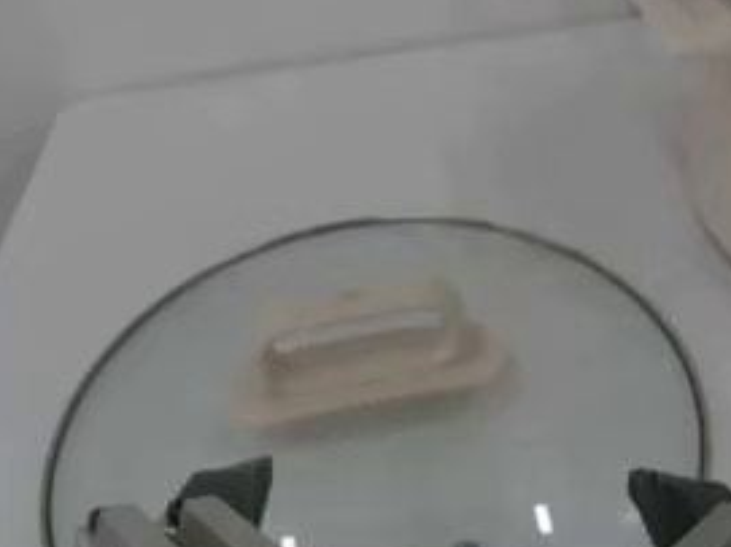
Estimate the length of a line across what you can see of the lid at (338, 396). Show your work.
Actual size ≈ 27.6 cm
Edge pixels: (70, 406), (695, 383)
Apparent size = √((695 - 70)² + (406 - 383)²) = 625 px
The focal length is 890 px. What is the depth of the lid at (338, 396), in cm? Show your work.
Depth = focal length · actual size / apparent size = 890 · 27.6 / 625 = 39.3 cm
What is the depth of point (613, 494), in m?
0.334
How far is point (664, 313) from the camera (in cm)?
41.6
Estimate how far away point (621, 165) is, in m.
0.517
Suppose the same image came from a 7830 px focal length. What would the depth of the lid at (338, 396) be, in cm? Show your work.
Depth = focal length · actual size / apparent size = 7830 · 27.6 / 625 = 345.8 cm
